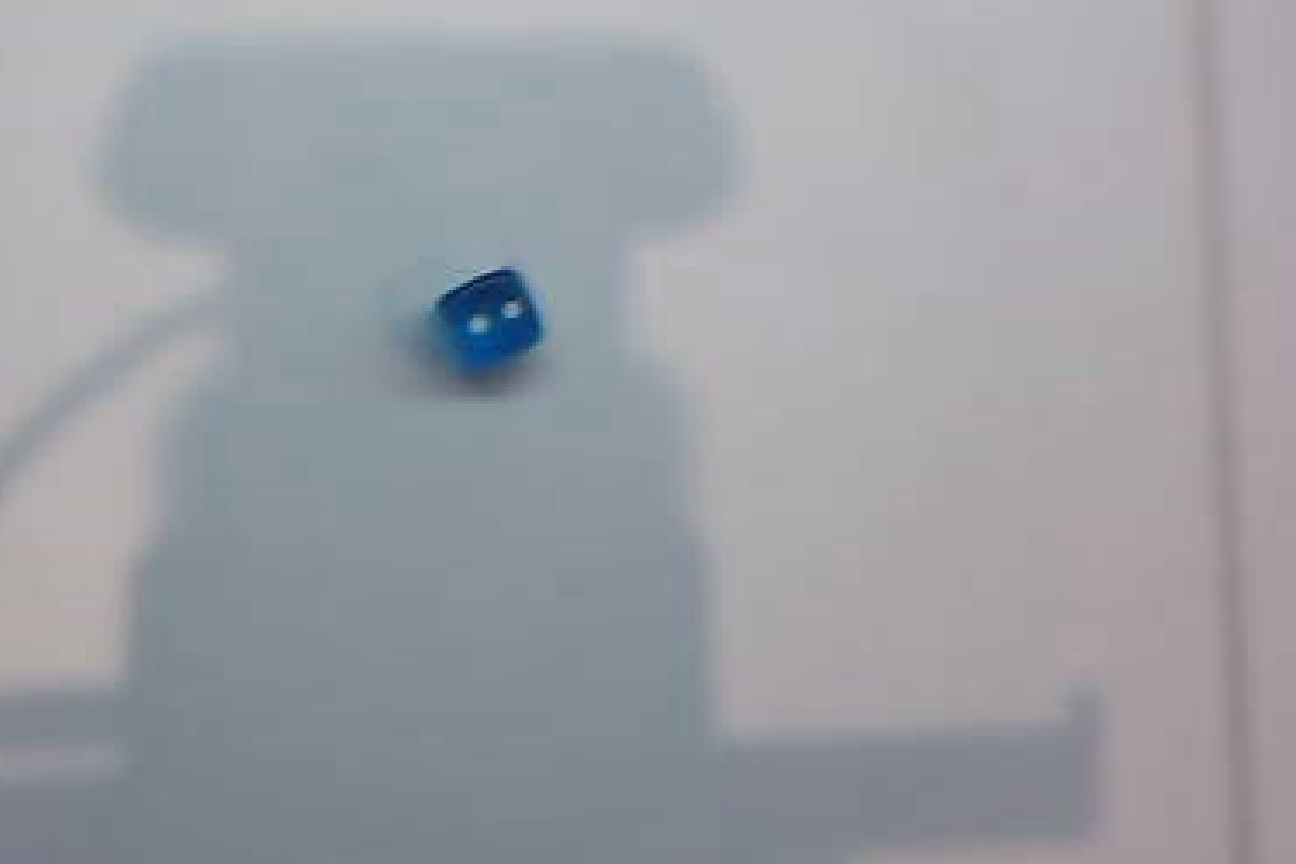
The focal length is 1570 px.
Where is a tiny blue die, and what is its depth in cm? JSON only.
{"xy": [492, 323], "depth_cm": 21.0}
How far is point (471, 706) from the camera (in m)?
0.216
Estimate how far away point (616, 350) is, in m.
0.224
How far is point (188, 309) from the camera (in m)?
0.217
